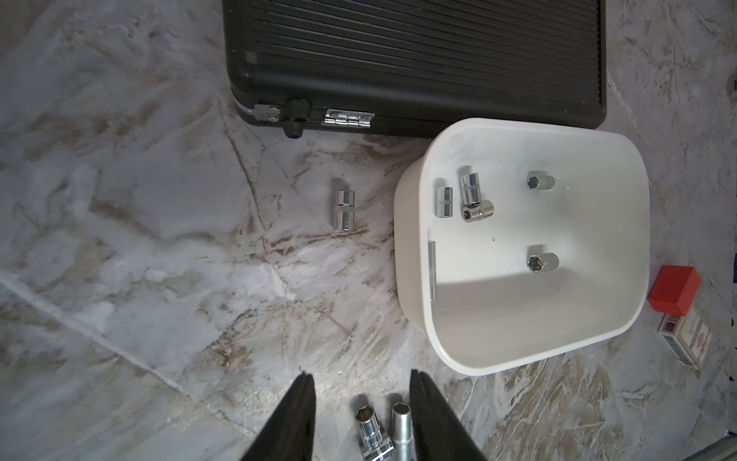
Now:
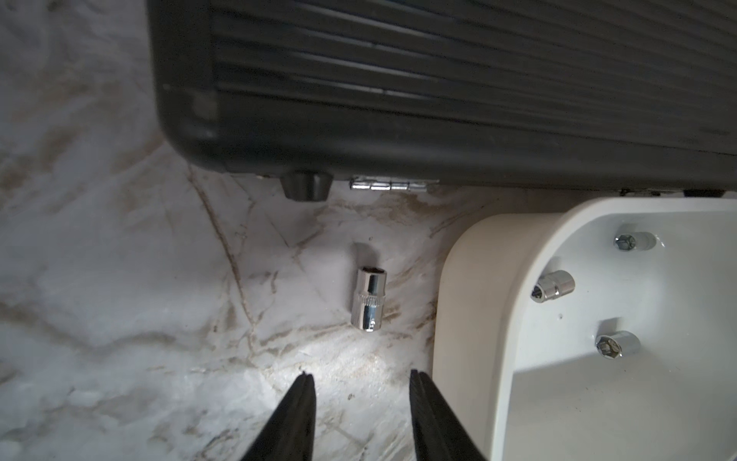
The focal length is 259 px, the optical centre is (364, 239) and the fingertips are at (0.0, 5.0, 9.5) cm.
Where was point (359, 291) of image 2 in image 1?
[337, 204]
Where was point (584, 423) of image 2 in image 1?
[520, 319]
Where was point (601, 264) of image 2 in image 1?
[520, 201]
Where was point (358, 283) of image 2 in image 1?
[336, 201]
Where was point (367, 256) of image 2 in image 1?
[341, 187]
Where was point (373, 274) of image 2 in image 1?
[346, 191]
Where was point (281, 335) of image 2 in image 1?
[285, 239]
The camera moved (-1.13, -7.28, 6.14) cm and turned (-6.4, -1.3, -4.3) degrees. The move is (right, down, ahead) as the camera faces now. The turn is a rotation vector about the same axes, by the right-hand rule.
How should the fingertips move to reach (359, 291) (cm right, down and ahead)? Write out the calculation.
Match in image 1: (337, 204)
Lens distortion: small
Without the rotation = (337, 204) rotated by (6.4, 1.3, 4.3) degrees = (346, 172)
Disparity in y = 172 - 291 = -119 px
Pixels from centre = 172 - 239 = -67 px
Depth = (focal length * move down - pixels from centre * move ahead) / disparity = (259 * (-7.28) - (-67) * 6.14) / (-119) = (-1885.52 - (-411.38)) / (-119) = -1474.14 / (-119) = 12.4 cm
Right of the camera ≈ -0.3 cm
Down from the camera ≈ 2.3 cm
Offset = (right, down, depth) - fingertips = (-0.3, 2.3, 12.4) - (0.0, 5.0, 9.5) = (-0.3, -2.7, 2.9) cm
Between the fingers? no
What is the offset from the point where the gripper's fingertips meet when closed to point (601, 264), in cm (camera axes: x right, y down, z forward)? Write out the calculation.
Match in image 1: (520, 201)
Lens distortion: small
Without the rotation = (520, 201) rotated by (6.4, 1.3, 4.3) degrees = (535, 183)
Disparity in y = 183 - 264 = -81 px
Pixels from centre = 183 - 239 = -56 px
Depth = (focal length * move down - pixels from centre * move ahead) / disparity = (259 * (-7.28) - (-56) * 6.14) / (-81) = (-1885.52 - (-343.84)) / (-81) = -1541.68 / (-81) = 19.0 cm
Right of the camera = (x - centre x) * depth / focal length = (601 - 364) * 19.0 / 259 = 17.4 cm
Down from the camera = (y - centre y) * depth / focal length = (264 - 239) * 19.0 / 259 = 1.8 cm
Offset = (right, down, depth) - fingertips = (17.4, 1.8, 19.0) - (0.0, 5.0, 9.5) = (17.4, -3.2, 9.5) cm
Between the fingers? no
